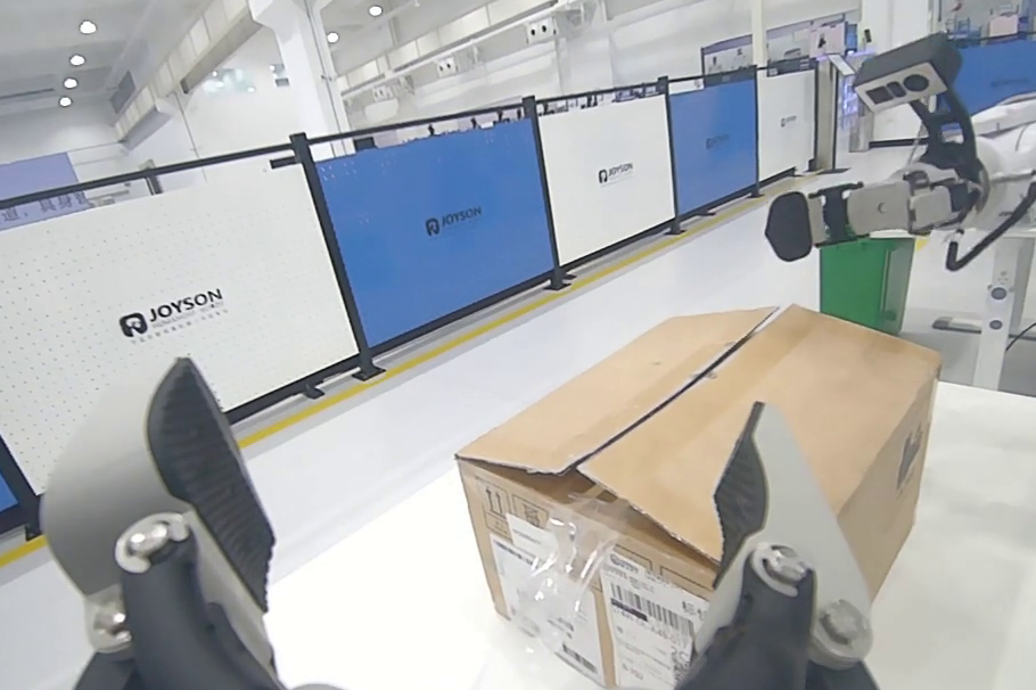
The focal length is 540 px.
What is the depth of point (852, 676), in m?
0.075
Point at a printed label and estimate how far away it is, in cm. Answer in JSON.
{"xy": [656, 621], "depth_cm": 30.9}
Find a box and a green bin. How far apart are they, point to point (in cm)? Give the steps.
Box: at (621, 458), depth ≈ 32.0 cm
Green bin: at (863, 274), depth ≈ 186.0 cm
Offset across the image ≈ 134.1 cm
Depth offset = 186.0 − 32.0 = 154.0 cm
Straight-line distance = √(offset across the image² + depth offset²) = √(134.1² + 154.0²) = 204.2 cm
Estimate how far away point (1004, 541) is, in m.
0.422
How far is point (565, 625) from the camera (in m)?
0.390
